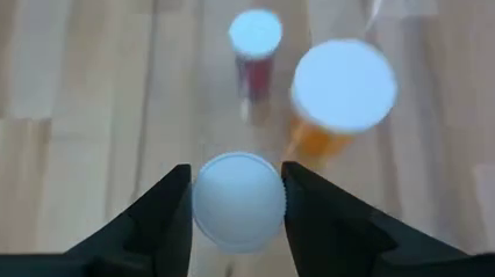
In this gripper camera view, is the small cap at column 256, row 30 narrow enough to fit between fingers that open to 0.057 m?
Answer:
Yep.
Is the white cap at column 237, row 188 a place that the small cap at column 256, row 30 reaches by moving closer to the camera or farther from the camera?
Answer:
Closer.
